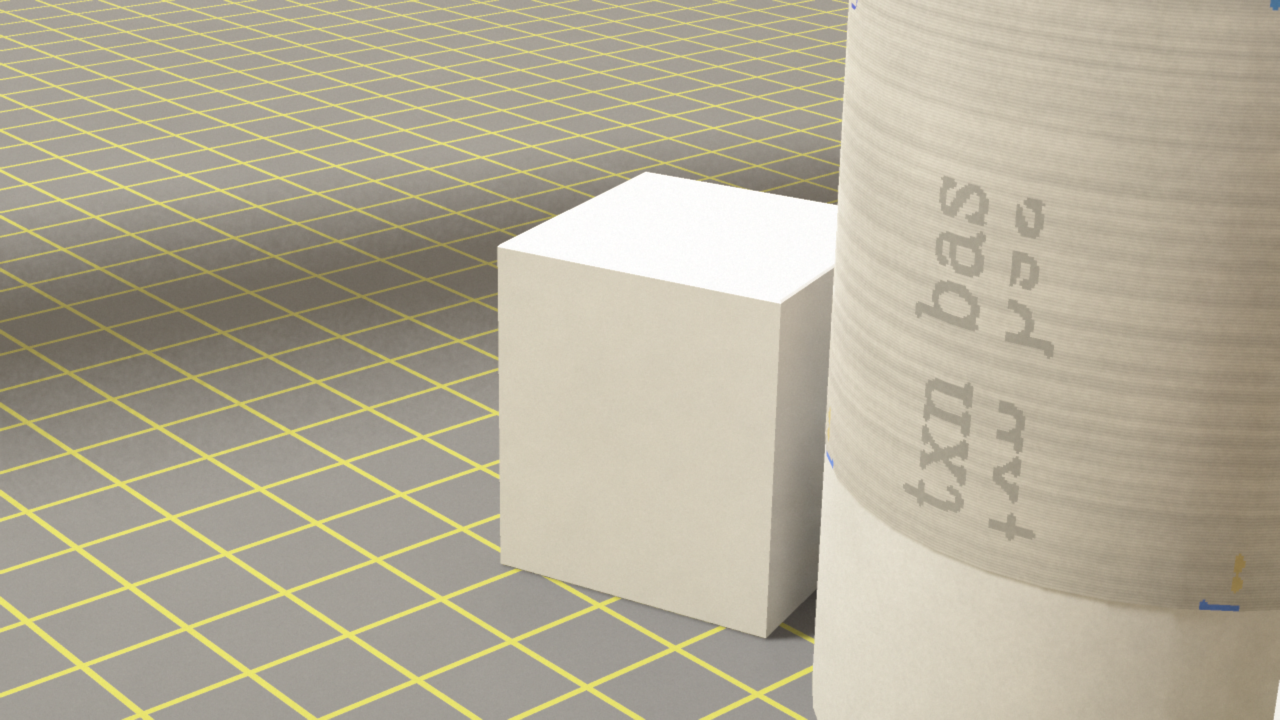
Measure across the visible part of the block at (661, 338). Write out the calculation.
Physical size ≈ 7.4 cm
Opposite edges: (648, 605), (670, 176)
Size in pixels = √((670 − 648)² + (605 − 176)²) = 430 px
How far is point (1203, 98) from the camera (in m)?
0.221
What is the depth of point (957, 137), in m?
0.238
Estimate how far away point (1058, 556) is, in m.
0.245
